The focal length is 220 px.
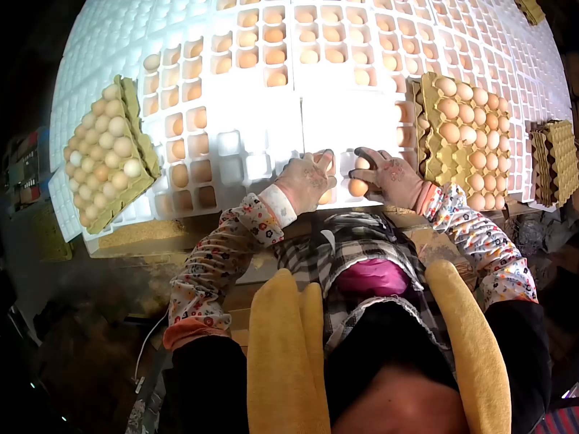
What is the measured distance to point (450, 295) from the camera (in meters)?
0.183

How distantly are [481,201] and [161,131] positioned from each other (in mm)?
731

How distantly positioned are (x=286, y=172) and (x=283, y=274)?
17.5 cm

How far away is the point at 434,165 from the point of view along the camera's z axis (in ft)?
1.164

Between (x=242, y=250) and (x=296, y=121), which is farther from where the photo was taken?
(x=296, y=121)

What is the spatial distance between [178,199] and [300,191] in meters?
0.285

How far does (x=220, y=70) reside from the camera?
0.371m

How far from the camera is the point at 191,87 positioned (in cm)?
39.4

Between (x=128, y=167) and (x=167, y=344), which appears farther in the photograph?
(x=128, y=167)

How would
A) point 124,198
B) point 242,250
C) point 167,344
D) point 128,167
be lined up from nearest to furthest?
point 167,344 < point 242,250 < point 128,167 < point 124,198

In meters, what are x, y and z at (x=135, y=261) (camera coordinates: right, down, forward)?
(-1.117, 0.304, 1.292)

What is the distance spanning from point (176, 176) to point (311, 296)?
382 mm

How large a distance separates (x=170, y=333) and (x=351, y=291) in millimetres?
223

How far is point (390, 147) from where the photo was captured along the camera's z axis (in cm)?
41.5

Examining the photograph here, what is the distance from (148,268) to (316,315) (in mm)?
1567

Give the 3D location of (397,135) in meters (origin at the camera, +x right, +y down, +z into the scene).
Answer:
(0.226, -0.177, 0.413)

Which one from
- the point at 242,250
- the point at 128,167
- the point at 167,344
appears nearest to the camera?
the point at 167,344

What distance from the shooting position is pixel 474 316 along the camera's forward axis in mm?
143

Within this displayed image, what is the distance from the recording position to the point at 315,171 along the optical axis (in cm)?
35.5

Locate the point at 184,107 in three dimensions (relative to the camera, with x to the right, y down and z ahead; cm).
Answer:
(-23.1, -22.9, 39.2)

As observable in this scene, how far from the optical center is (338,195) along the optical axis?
0.445m

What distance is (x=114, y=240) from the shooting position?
0.643 meters

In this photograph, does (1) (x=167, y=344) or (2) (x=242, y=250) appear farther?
(2) (x=242, y=250)
